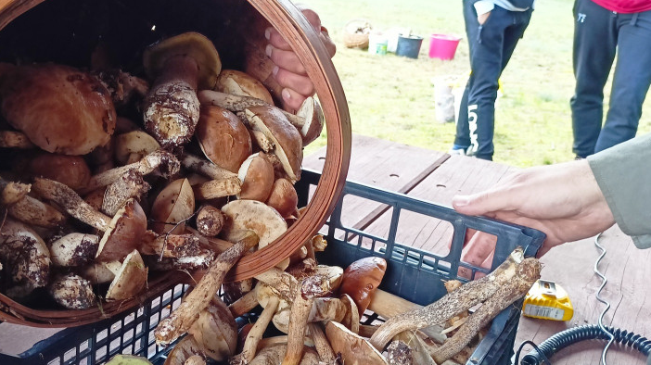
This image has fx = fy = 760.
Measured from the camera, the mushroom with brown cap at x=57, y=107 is 24.4in away.
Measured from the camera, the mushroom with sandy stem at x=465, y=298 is 25.5in away.
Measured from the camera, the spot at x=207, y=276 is 25.2in away.
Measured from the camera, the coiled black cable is 29.2in away.
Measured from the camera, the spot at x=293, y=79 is 30.4in away.
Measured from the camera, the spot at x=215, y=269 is 25.3in away.
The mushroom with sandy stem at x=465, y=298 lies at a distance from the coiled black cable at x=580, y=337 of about 6.9in.
